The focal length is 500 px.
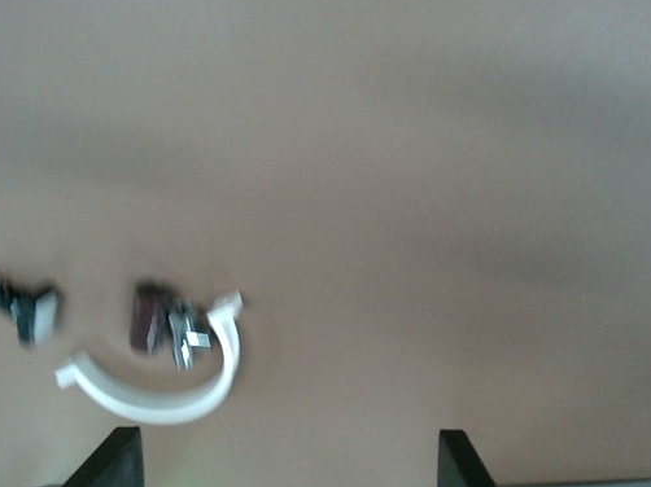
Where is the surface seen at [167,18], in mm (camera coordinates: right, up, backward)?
(-107, 153, -347)

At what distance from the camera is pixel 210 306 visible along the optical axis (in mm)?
442

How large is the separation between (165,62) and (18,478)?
0.504 metres

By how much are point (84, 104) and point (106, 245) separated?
11.6 centimetres

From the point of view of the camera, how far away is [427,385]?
46.9 centimetres

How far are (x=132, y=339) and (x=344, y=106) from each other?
0.876 ft

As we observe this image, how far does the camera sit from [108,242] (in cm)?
42.2

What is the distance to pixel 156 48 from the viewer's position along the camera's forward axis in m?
0.355

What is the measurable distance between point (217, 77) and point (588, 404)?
0.439 m

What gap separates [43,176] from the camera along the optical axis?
15.73 inches

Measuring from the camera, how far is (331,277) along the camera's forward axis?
0.425 meters

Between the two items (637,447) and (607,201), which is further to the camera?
(637,447)

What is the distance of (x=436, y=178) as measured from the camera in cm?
38.4

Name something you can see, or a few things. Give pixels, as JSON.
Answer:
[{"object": "white open ring", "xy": [156, 398]}]

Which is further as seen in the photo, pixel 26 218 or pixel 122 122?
pixel 26 218

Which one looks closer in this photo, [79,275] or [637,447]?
[79,275]

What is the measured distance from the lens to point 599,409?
18.57 inches

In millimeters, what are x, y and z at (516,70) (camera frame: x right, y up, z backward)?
(131, 118, -349)
